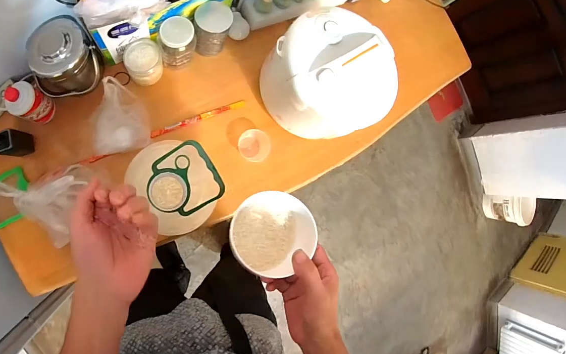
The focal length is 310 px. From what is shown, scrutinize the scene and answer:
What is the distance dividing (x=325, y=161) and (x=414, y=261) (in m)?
1.254

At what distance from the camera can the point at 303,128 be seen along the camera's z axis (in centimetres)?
65.6

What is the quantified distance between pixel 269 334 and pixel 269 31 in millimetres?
721

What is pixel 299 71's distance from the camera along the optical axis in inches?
21.29

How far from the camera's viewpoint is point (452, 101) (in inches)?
75.70

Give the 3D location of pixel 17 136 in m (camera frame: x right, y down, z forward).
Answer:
(-0.564, -0.099, 0.484)

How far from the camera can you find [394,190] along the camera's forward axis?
1.691 m

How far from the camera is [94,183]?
2.024 ft

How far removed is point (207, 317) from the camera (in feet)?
1.569

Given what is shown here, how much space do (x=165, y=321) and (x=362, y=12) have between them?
100.0 centimetres

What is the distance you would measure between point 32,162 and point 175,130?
0.392m

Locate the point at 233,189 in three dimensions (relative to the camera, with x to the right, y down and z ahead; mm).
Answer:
(-123, 31, 756)

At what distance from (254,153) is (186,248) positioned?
2.497ft

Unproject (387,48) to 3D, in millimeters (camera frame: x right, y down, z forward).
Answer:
(237, -273, 608)

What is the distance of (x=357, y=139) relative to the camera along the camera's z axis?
0.884 m

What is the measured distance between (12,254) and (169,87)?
0.606 meters

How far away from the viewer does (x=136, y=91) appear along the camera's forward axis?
2.183 ft

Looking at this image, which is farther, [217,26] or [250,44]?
[250,44]

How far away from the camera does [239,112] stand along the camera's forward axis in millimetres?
751

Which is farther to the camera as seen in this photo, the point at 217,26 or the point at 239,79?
the point at 239,79
